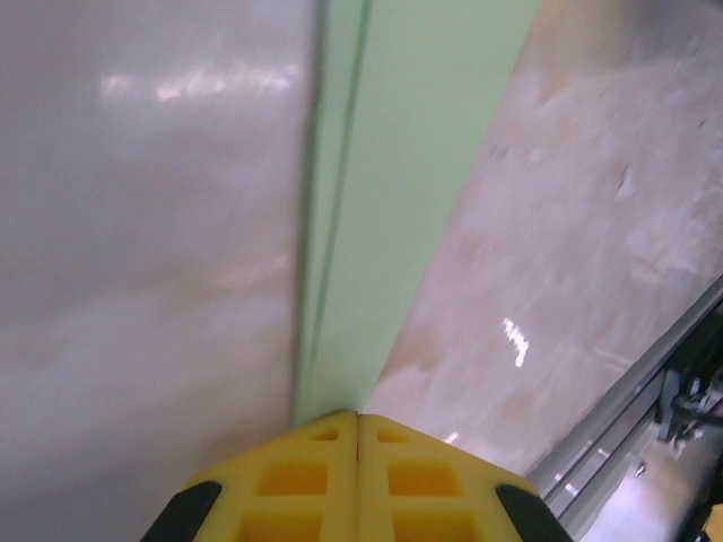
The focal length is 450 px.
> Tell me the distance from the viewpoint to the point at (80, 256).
0.054 meters
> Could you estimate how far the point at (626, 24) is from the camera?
0.123 meters
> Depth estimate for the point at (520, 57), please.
0.097 meters
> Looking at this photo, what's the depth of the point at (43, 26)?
0.046 meters
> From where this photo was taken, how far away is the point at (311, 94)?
0.068 meters
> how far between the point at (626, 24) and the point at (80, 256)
0.146 meters
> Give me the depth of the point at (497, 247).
0.113 meters
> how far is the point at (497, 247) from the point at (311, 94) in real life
0.066 meters
